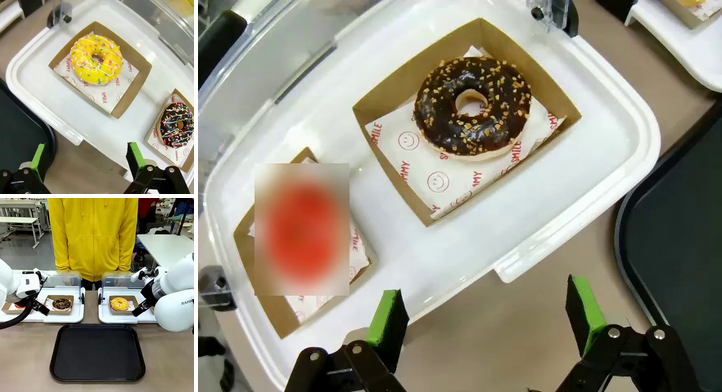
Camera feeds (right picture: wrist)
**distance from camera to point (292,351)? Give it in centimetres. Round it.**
About 26cm.

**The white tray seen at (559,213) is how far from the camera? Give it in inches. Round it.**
Maybe 9in.

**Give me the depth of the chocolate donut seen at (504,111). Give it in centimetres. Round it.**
Somewhere near 21cm.

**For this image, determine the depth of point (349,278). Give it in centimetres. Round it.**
24cm from the camera.

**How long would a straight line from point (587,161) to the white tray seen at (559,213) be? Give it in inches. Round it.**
Estimated: 2in.

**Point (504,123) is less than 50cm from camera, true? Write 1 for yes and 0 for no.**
1

